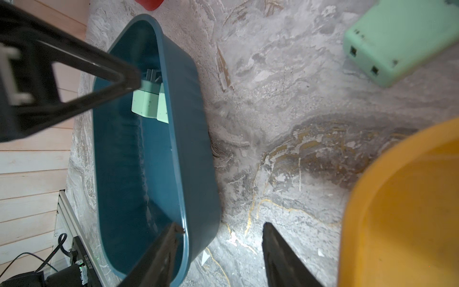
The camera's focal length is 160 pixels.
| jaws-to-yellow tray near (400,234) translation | right: 11.0 cm; down: 0.4 cm; forward: 0.3 cm |
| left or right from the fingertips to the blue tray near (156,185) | left |
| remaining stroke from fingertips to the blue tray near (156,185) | 12.7 cm |
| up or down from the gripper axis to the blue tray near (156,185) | down |
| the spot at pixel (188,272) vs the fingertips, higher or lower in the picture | lower |
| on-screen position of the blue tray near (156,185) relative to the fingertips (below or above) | above |
